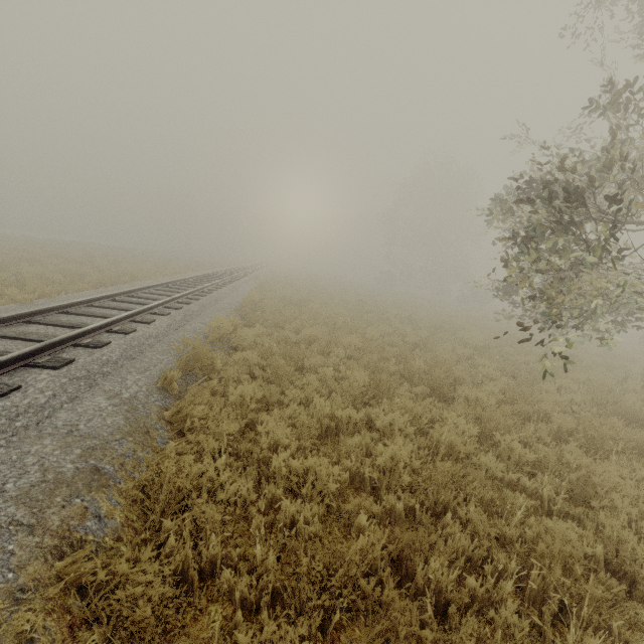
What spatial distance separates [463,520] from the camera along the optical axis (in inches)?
141

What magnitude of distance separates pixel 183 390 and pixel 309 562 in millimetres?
3714

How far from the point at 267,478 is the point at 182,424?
57.7 inches

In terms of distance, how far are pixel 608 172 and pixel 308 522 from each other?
701 centimetres

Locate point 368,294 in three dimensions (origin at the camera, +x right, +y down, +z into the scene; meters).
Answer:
(4.20, -2.48, 28.91)

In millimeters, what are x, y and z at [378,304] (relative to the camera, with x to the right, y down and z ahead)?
(3997, -1238, 22641)

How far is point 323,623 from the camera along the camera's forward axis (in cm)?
252

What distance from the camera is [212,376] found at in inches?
243

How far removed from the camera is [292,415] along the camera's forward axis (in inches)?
214

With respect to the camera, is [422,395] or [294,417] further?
[422,395]

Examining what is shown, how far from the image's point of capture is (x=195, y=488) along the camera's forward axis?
10.9ft

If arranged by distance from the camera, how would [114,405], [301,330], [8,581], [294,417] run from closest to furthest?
[8,581] < [114,405] < [294,417] < [301,330]

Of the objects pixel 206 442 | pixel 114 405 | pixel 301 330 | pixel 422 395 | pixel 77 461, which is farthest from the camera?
pixel 301 330

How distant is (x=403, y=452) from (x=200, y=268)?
2830 centimetres

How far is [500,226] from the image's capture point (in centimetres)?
1030

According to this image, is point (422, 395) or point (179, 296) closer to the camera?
point (422, 395)

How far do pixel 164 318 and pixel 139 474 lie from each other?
238 inches

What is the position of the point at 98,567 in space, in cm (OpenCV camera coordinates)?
(-157, 172, 226)

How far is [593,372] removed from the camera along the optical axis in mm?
10938

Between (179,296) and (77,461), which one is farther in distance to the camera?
(179,296)

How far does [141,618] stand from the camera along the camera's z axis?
1.96 m

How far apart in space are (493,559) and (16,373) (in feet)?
20.8

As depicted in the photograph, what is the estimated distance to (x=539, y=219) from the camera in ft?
21.1
